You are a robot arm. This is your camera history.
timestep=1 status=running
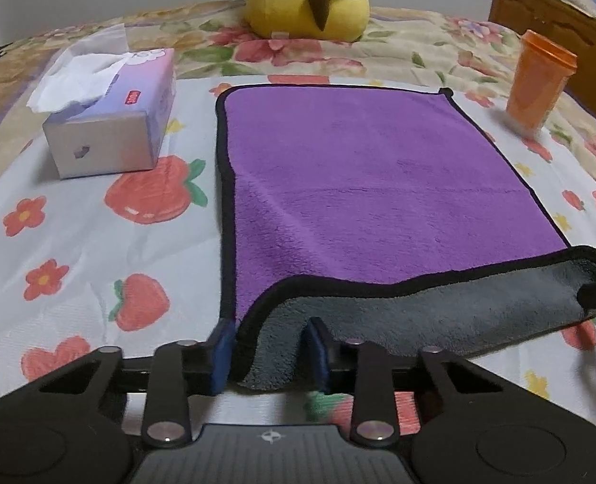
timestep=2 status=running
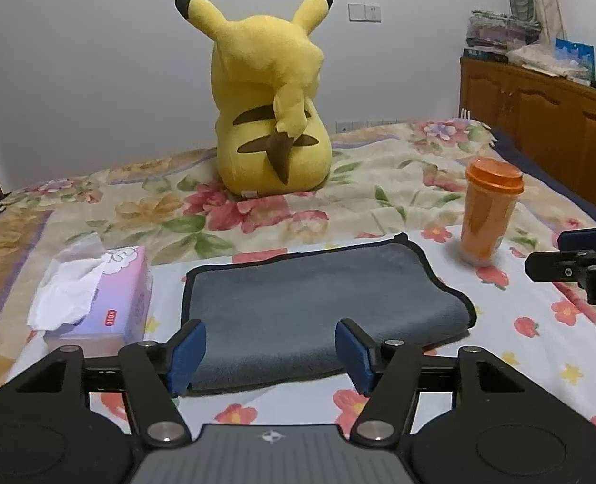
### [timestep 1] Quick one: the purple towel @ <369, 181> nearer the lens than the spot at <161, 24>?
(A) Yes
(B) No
A

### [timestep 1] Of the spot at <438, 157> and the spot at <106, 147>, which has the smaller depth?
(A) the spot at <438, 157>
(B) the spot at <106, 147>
B

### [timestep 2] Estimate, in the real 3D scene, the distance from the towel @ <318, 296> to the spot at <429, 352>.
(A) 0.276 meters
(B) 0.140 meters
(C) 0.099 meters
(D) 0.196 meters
B

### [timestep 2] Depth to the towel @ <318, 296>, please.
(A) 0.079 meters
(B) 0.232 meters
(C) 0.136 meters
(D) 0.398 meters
D

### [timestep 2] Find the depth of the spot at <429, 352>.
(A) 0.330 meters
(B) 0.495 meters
A

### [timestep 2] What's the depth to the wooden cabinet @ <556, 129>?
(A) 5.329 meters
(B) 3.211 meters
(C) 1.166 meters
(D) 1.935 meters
C

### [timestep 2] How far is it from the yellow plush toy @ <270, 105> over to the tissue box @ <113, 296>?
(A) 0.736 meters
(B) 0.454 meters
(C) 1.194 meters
B

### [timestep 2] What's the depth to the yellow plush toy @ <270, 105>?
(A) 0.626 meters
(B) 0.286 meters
A

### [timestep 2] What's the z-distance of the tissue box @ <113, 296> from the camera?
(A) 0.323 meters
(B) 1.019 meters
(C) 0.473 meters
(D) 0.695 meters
A

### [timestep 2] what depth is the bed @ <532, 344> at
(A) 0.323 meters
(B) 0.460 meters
A

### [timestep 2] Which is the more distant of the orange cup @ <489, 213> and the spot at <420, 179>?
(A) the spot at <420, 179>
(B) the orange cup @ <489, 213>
A

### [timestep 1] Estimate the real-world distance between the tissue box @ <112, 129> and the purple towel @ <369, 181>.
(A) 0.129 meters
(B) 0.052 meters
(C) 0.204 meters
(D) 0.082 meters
C

